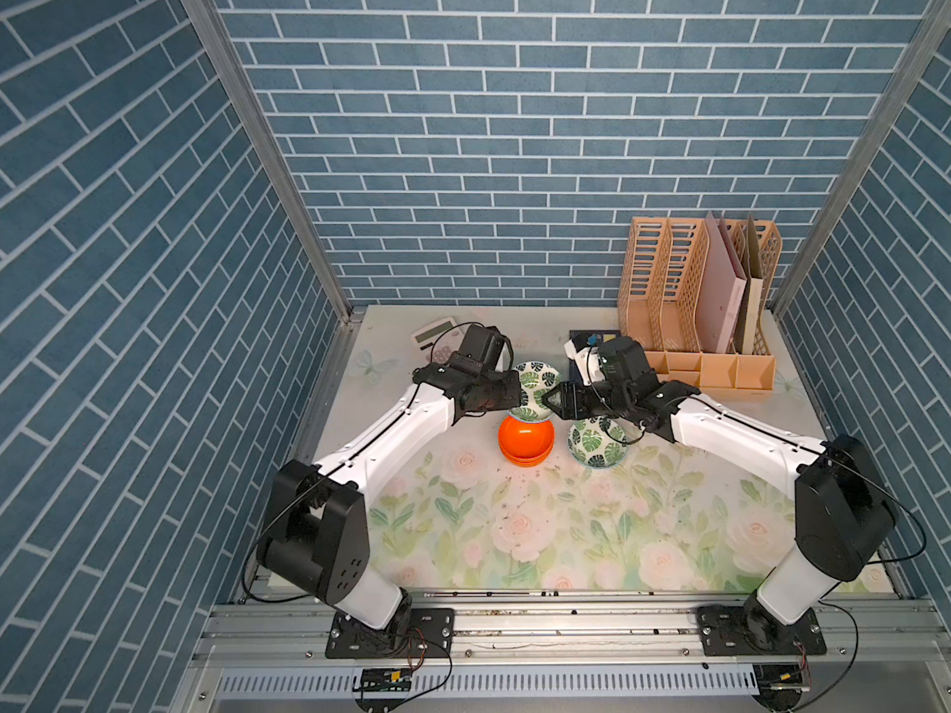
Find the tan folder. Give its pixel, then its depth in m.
(752, 316), 0.948 m
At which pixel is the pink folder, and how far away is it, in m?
(720, 312), 0.975 m
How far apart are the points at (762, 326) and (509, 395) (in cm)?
66.9
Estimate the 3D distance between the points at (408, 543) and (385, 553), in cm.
4.3
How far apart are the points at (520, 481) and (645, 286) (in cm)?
60.9
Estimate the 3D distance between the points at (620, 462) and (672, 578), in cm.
22.6
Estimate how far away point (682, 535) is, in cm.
86.1
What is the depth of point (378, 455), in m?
0.493
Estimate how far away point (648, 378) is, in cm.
68.5
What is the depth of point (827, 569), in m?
0.484
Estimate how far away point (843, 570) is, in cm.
46.5
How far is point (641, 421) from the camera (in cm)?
65.1
